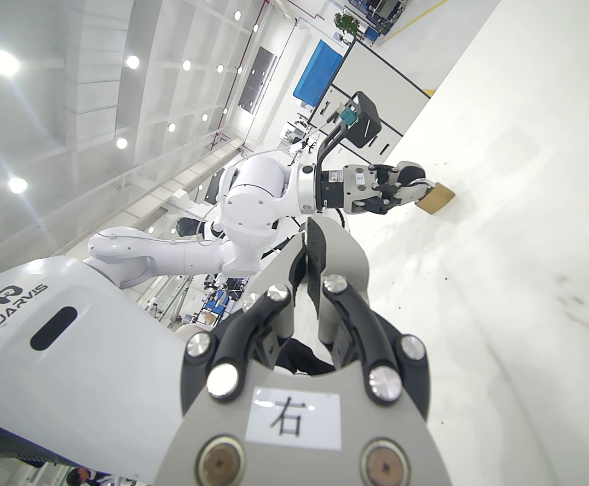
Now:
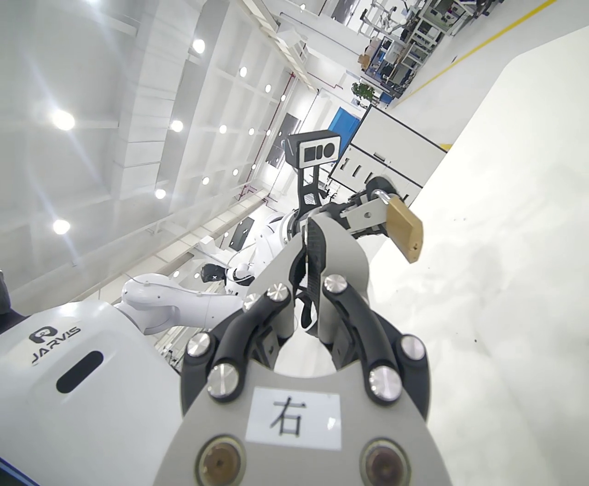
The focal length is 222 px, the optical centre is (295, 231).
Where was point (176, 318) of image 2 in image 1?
[153, 268]
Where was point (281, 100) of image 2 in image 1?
[253, 30]
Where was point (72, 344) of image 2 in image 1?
[40, 302]
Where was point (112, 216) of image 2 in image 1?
[70, 171]
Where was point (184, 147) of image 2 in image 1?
[143, 87]
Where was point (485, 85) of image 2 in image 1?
[475, 26]
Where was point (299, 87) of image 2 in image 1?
[274, 15]
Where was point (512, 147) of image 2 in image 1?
[501, 84]
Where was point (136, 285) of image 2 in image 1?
[103, 239]
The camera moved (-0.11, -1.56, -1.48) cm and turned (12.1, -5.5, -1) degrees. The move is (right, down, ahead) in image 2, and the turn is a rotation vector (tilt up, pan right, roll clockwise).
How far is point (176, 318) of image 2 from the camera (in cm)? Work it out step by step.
In image 1: (153, 268)
Lens distortion: small
Corrected for the turn = (153, 268) rotated by (-12.1, 5.5, 1) degrees = (173, 313)
Shift in y = 313 − 318 = -5 px, too small to triangulate
Depth ≈ 53.7 cm
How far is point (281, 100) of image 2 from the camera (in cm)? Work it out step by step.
In image 1: (253, 30)
Lens distortion: too large to triangulate
Depth ≈ 610.1 cm
